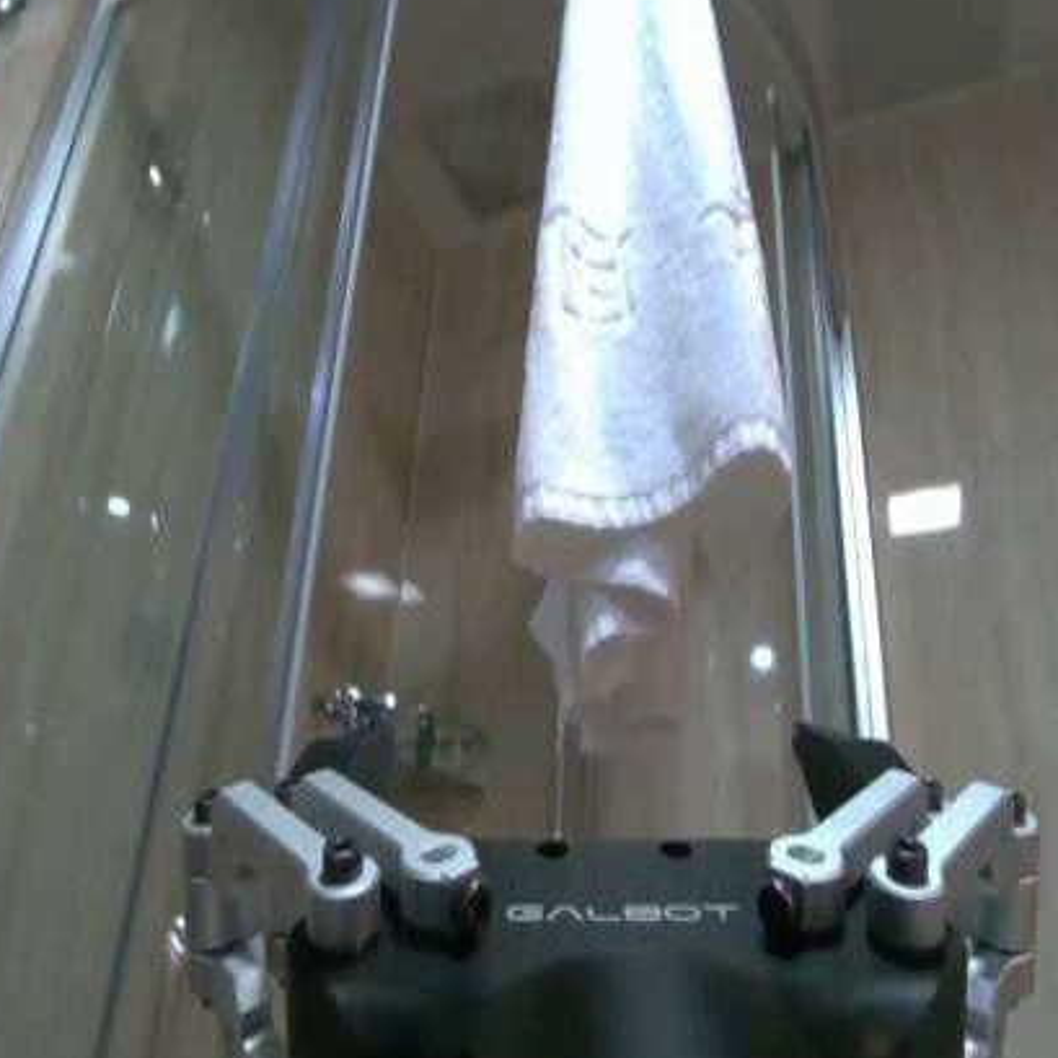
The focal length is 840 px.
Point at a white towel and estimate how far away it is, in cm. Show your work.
Pixel: (655, 456)
Endpoints: (535, 285), (768, 298)
Span in pixels = sqrt((768 - 535)^2 + (298 - 285)^2) = 233 px
Physical span ≈ 17.6 cm
Depth = focal length * physical span / span in pixels = 840 * 17.6 / 233 = 63.5 cm
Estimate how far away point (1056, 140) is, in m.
1.42
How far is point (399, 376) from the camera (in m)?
1.69
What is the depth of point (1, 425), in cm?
87.5
